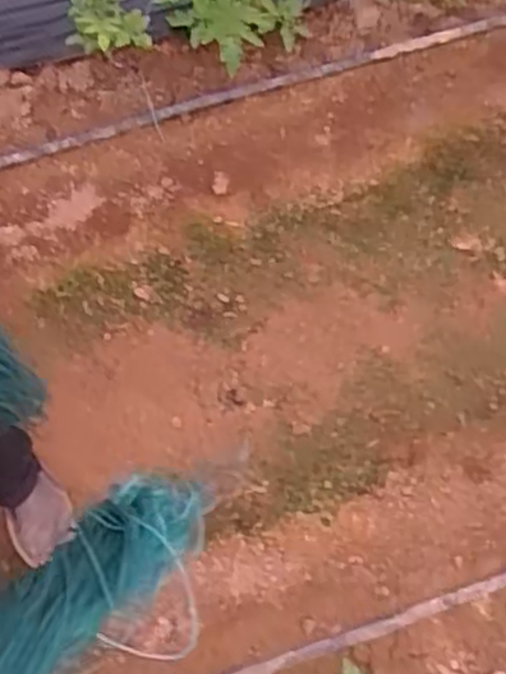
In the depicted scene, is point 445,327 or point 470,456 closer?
point 470,456

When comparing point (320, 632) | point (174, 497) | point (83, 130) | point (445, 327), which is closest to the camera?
point (174, 497)

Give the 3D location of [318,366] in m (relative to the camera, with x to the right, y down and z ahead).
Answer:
(0.117, 0.052, 1.465)

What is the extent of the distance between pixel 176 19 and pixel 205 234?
0.39m

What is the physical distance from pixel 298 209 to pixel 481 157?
0.38 meters

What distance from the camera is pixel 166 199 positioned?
137.4 centimetres

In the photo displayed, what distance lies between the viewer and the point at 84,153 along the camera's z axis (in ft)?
4.48

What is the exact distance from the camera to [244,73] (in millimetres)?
1399

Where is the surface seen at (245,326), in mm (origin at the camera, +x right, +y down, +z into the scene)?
(-14, -21, 1443)

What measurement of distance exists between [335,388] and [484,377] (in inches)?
11.00

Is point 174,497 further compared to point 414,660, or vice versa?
point 414,660

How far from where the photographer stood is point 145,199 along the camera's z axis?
1.35 meters

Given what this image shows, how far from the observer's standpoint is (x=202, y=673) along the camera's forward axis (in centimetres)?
122.7

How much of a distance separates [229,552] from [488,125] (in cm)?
89.9

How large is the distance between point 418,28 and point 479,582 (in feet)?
3.25

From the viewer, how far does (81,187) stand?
52.85 inches

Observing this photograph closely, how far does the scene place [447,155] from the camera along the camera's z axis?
1493 mm

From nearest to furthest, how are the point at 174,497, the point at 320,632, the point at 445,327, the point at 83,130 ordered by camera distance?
the point at 174,497 < the point at 320,632 < the point at 83,130 < the point at 445,327

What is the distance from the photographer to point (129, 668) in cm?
121.5

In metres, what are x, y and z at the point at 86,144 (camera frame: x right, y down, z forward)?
(-0.288, -0.333, 1.363)

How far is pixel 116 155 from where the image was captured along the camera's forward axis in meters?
1.36

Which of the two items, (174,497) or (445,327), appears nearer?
(174,497)

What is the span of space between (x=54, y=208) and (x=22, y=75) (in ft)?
0.87
